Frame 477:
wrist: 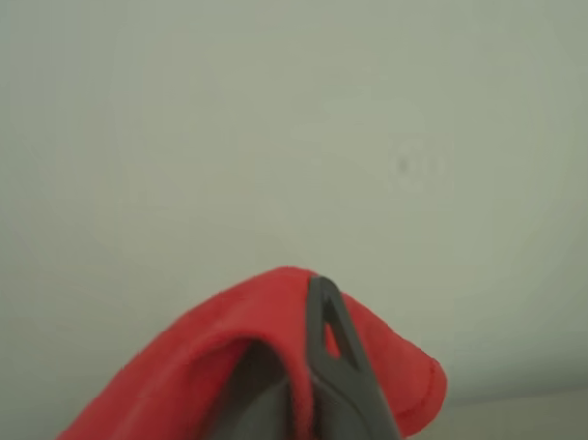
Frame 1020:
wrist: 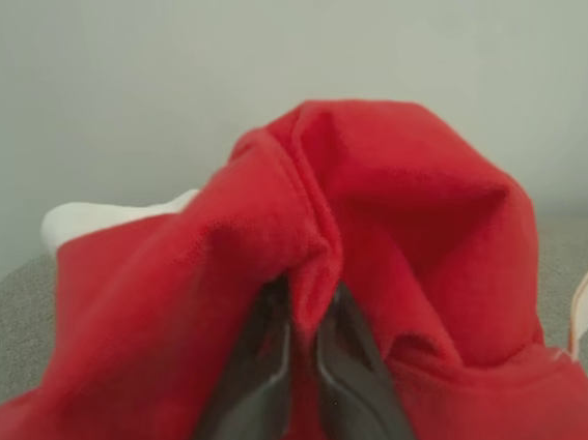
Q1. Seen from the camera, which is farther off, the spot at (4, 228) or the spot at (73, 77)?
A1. Ranking the spot at (4, 228) and the spot at (73, 77) by depth, the farther comes out as the spot at (4, 228).

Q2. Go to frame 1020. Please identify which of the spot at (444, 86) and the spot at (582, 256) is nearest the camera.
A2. For the spot at (444, 86) versus the spot at (582, 256), closer to the camera is the spot at (582, 256).

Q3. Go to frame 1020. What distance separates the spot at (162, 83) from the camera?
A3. In camera coordinates, the spot at (162, 83) has a depth of 37.3 centimeters.

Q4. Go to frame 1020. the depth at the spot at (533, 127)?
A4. Relative to the camera, the spot at (533, 127) sits at a depth of 46.9 centimeters.

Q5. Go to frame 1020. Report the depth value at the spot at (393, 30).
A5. The z-distance from the camera to the spot at (393, 30) is 38.5 centimeters.

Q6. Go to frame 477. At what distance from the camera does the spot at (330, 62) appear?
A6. The spot at (330, 62) appears at a camera distance of 37.0 centimeters.

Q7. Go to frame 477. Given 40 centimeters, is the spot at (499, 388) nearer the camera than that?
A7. Nope

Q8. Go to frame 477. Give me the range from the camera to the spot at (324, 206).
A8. The distance from the camera to the spot at (324, 206) comes out to 41.7 centimeters.

